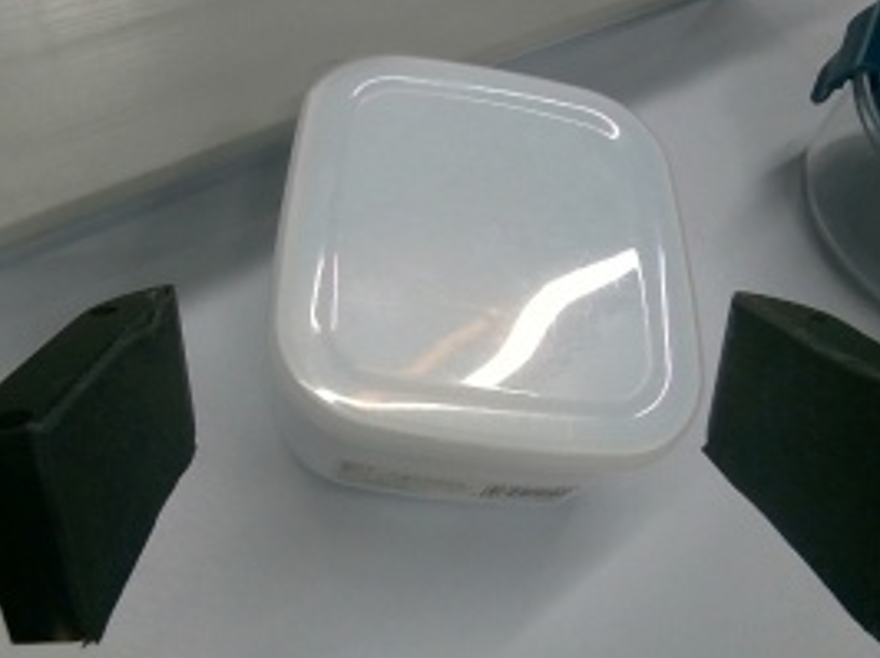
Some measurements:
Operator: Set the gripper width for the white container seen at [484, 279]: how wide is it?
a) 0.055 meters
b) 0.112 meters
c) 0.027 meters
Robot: b
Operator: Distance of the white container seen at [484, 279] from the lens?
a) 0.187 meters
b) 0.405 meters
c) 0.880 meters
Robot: a
